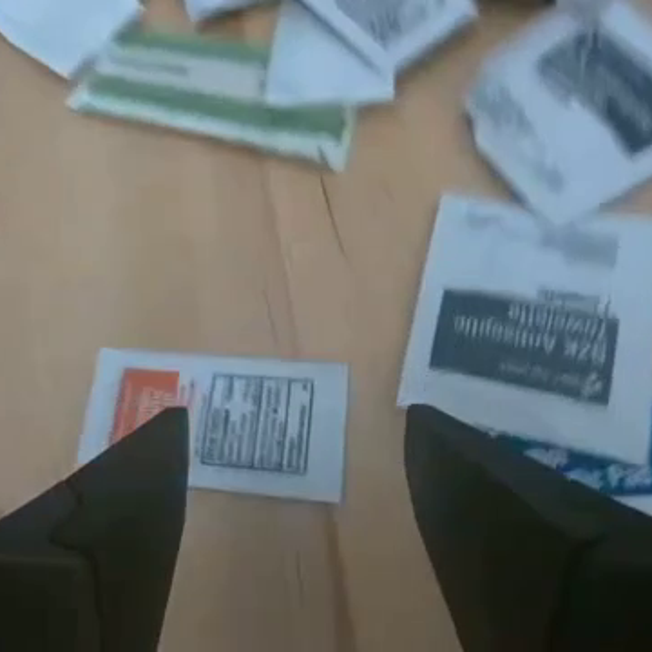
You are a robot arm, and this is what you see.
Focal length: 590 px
If this image were projected onto a thin translucent screen, which side of the long greenish strip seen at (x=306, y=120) would the white antiseptic towelette packet seen at (x=596, y=100) seem to be on, right or left, to someone standing behind the screen?
Left

To bring the long greenish strip horizontally closer to the white antiseptic towelette packet seen at (x=596, y=100), is moving it rightward in the image the wrong way?
No

